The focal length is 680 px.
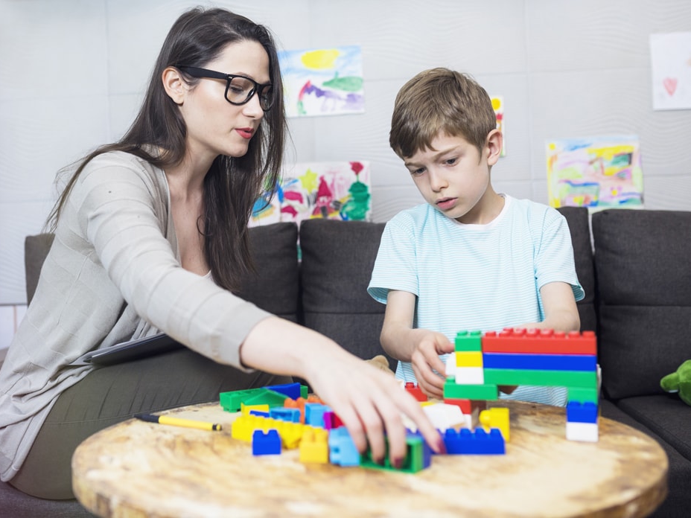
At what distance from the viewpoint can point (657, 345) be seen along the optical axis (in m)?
1.98

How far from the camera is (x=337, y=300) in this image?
2117 mm

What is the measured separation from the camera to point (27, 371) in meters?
1.33

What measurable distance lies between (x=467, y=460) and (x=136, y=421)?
50 centimetres

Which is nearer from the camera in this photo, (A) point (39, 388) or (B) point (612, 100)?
(A) point (39, 388)

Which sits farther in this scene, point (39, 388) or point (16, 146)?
point (16, 146)

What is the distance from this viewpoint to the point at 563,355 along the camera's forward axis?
886 millimetres

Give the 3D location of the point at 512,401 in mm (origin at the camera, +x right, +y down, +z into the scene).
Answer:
(275, 235, 1121)

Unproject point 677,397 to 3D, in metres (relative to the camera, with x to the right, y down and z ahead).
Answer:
(0.94, 0.40, 1.94)

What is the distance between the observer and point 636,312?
2.02m

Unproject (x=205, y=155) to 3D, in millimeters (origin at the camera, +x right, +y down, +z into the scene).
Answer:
(-323, -239, 1569)

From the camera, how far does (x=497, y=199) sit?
1.62 meters

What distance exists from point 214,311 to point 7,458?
72 cm

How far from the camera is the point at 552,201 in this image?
8.05 ft

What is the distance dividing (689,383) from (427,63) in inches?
54.5

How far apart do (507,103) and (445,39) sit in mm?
325

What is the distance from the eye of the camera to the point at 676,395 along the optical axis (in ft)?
6.35

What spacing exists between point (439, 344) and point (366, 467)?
1.22 ft

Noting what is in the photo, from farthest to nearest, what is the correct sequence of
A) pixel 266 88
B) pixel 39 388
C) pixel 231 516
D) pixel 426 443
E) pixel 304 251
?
1. pixel 304 251
2. pixel 266 88
3. pixel 39 388
4. pixel 426 443
5. pixel 231 516

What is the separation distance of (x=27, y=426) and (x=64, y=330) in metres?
0.19

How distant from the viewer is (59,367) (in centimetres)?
132

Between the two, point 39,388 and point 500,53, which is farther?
point 500,53

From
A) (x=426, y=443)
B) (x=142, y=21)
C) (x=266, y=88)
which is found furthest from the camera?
(x=142, y=21)
